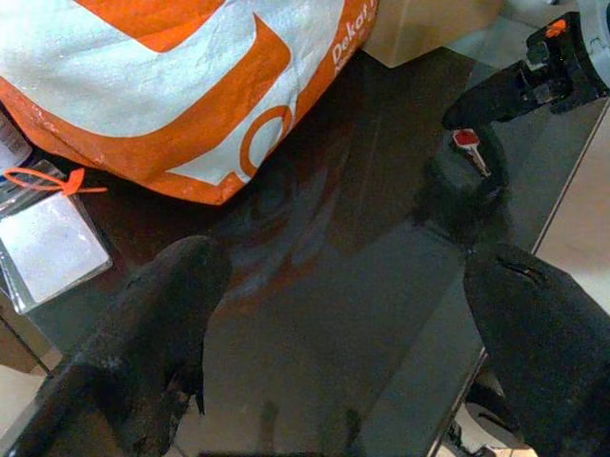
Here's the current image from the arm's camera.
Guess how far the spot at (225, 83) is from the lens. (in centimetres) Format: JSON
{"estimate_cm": 22.3}
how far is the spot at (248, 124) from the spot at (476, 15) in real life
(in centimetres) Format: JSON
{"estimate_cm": 31.6}
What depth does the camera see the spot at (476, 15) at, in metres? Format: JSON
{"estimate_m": 0.416}
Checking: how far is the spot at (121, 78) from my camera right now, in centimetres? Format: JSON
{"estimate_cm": 18.8}
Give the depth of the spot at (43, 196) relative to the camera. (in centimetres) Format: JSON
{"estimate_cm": 28.3}
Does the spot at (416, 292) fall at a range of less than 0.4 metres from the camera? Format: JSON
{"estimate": true}
